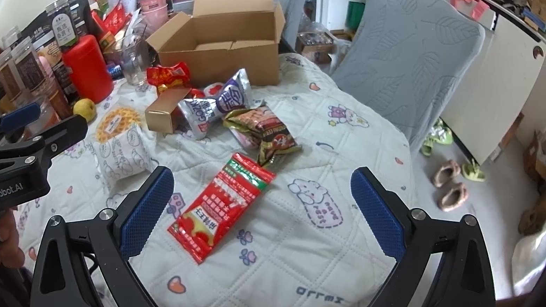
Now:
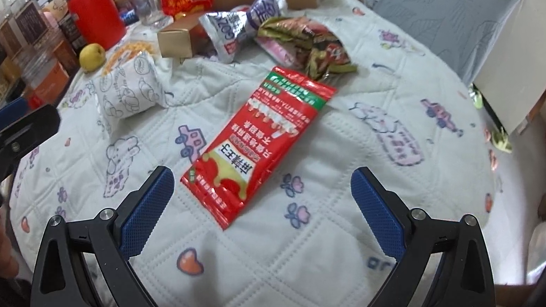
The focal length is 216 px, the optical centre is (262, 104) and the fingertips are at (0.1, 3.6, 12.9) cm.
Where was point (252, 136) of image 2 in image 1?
[216, 205]
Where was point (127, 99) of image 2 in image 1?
[124, 166]
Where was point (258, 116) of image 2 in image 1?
[220, 191]
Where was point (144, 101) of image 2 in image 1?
[136, 168]
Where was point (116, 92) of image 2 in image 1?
[114, 160]
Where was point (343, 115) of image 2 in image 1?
[280, 192]
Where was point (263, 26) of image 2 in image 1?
[227, 118]
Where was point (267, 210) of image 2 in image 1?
[227, 253]
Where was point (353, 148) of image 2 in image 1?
[286, 216]
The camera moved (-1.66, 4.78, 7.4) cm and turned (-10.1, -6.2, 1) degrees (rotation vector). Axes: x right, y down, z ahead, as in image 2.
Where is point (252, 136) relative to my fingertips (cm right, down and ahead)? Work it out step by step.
In image 1: (216, 205)
Lens distortion: too large to triangulate
Depth ≈ 16.0 cm
Right of the camera = (x - centre x) · depth / focal length = (252 - 262) · 16.0 / 216 = -0.7 cm
Down from the camera = (y - centre y) · depth / focal length = (136 - 104) · 16.0 / 216 = 2.4 cm
From the fingertips = (right, down, depth) - fingertips = (-0.7, 2.4, 16.0) - (0.1, 3.6, 12.9) = (-0.8, -1.2, 3.1) cm
Would closing now pinch that exact spot? no
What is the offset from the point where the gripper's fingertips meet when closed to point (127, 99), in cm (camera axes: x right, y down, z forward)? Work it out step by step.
In image 1: (124, 166)
Lens distortion: too large to triangulate
Depth ≈ 19.9 cm
Right of the camera ≈ -14.5 cm
Down from the camera ≈ -0.5 cm
From the fingertips = (right, down, depth) - fingertips = (-14.5, -0.5, 19.9) - (0.1, 3.6, 12.9) = (-14.6, -4.1, 7.0) cm
Would closing now pinch that exact spot? no
